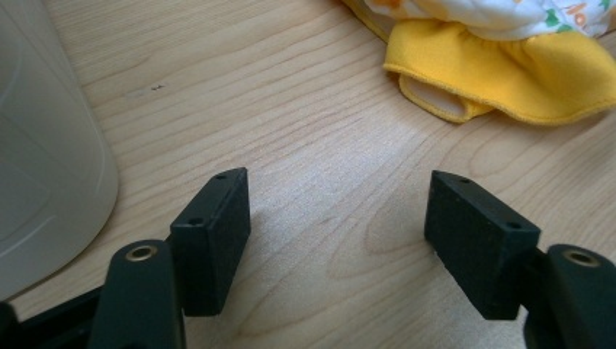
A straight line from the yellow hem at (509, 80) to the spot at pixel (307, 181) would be 4 inches long.
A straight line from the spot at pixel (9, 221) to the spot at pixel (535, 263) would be 5 inches long.
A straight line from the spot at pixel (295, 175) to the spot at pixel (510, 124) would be 4 inches long.
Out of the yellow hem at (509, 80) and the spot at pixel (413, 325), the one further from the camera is the yellow hem at (509, 80).
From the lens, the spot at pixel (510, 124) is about 5 inches away.
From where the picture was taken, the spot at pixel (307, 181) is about 5 inches away.
